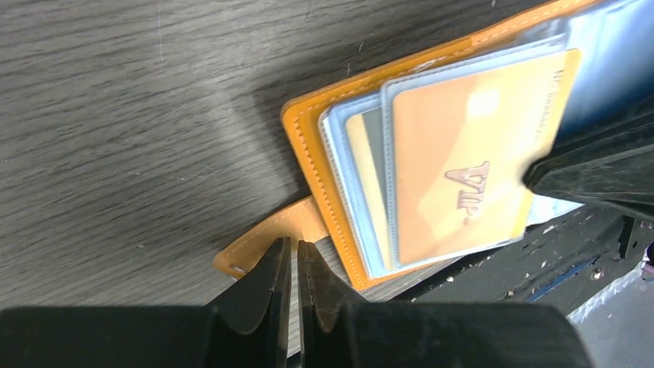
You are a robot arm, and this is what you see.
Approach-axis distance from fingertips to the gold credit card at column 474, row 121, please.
1.2 centimeters.
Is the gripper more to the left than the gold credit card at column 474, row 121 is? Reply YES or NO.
YES.
